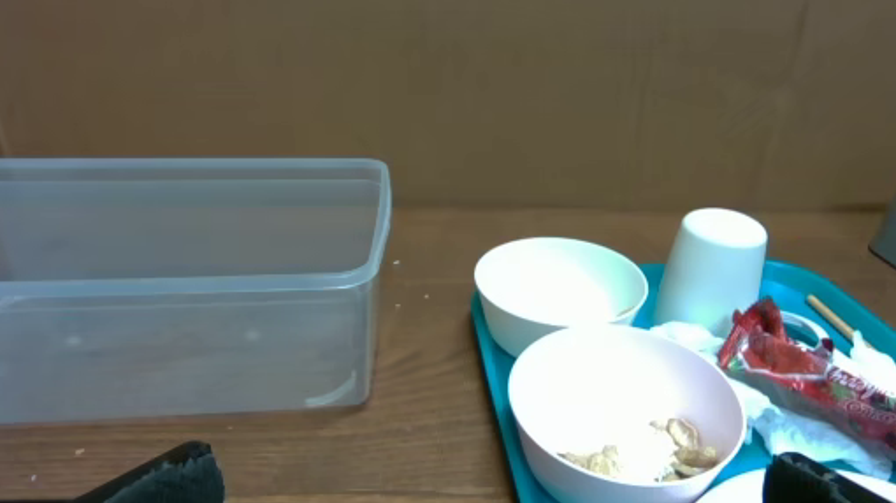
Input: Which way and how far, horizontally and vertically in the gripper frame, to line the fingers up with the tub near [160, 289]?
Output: 16.1 cm left, 5.6 cm down
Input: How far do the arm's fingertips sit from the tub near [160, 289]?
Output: roughly 24.2 cm
